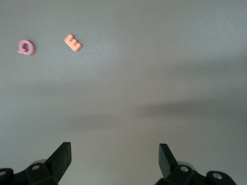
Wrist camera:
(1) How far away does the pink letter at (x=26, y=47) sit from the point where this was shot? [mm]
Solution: 331 millimetres
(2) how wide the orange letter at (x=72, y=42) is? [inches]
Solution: 0.9 inches
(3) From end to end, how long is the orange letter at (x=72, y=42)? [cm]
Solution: 3.6 centimetres
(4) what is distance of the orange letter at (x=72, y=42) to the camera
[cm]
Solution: 30.7 centimetres
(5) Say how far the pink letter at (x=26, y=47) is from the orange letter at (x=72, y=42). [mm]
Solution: 116 millimetres
